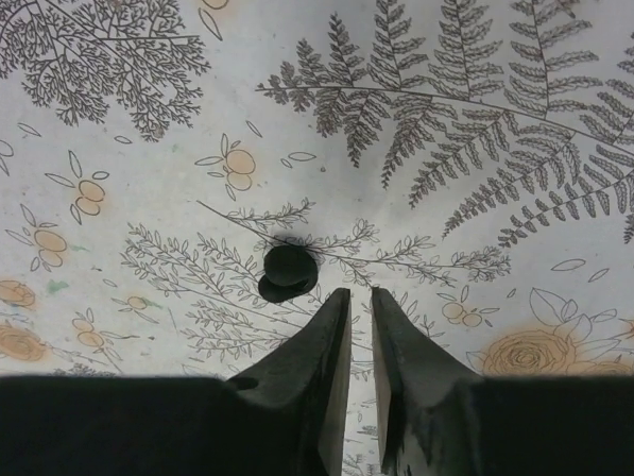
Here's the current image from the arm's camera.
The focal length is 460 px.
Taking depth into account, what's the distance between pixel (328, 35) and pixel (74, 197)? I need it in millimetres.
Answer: 116 mm
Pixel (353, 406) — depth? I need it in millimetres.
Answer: 241 mm
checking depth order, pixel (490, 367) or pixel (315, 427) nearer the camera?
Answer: Pixel (315, 427)
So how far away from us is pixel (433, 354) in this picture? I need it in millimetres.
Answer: 87 mm
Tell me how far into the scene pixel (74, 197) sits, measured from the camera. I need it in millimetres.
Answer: 184 mm
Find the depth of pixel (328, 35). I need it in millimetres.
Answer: 134 mm
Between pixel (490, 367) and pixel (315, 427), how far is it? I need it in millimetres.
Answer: 167 mm
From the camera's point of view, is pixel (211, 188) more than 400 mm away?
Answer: No
